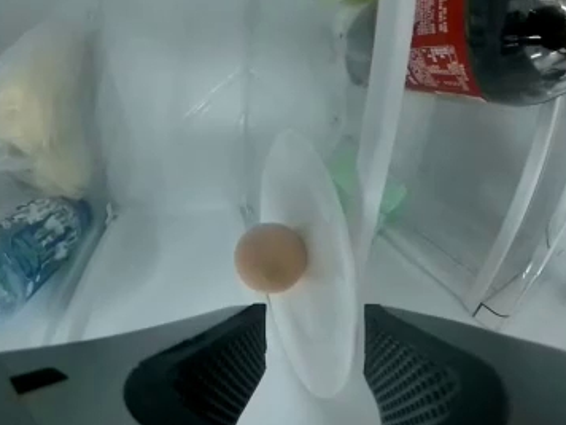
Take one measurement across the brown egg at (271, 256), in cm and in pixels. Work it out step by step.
True size ≈ 3.9 cm
Opposite edges: (271, 223), (271, 293)
Apparent size = 293 - 223 = 70 px
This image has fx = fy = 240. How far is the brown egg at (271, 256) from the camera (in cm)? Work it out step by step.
Depth = focal length * true size / apparent size = 240 * 3.9 / 70 = 13.4 cm
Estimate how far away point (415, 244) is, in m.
0.298
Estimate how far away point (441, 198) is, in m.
0.387
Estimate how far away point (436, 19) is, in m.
0.115
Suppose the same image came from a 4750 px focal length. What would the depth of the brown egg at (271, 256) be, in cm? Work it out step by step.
Depth = focal length * true size / apparent size = 4750 * 3.9 / 70 = 264.6 cm
